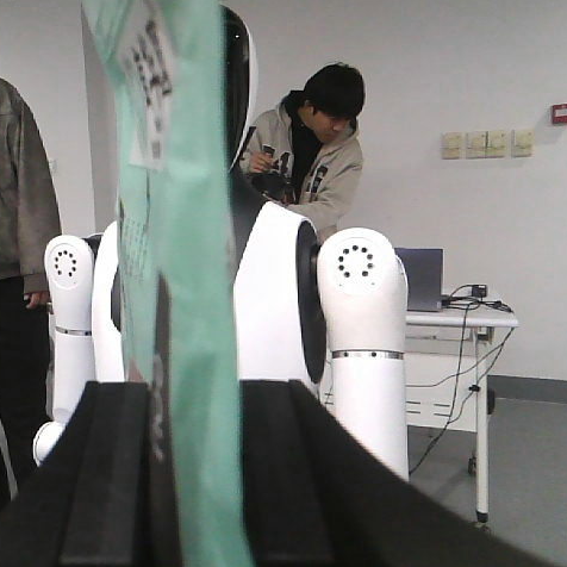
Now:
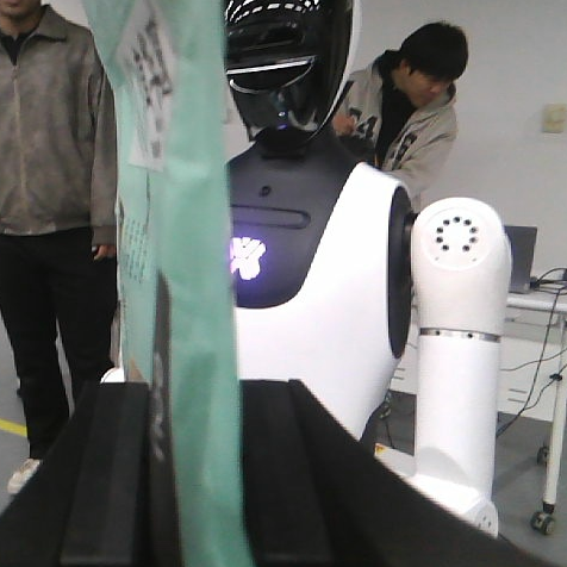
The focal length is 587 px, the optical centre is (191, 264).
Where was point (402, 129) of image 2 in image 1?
[313, 163]
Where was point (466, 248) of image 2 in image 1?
[365, 273]
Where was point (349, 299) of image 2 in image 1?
[265, 329]
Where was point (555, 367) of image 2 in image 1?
[473, 379]
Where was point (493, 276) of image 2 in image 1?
[391, 298]
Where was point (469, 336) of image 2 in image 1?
[373, 355]
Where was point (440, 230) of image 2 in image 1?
[341, 259]
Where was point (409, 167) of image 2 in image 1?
[324, 197]
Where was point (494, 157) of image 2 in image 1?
[402, 187]
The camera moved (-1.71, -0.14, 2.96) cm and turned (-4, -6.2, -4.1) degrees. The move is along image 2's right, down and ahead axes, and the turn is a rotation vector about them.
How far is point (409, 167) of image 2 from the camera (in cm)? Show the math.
Match in image 1: (324, 197)
Lens distortion: small
Corrected for the turn = (324, 197) rotated by (4, 6.2, 4.1) degrees = (401, 165)
Parallax in x = 401 − 409 = -8 px, too small to triangulate
Depth ≈ 228.8 cm
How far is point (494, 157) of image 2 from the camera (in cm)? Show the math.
Match in image 1: (402, 187)
Lens distortion: small
Corrected for the turn = (402, 187) rotated by (4, 6.2, 4.1) degrees = (487, 159)
Parallax in x = 487 − 494 = -7 px, too small to triangulate
Depth ≈ 302.4 cm
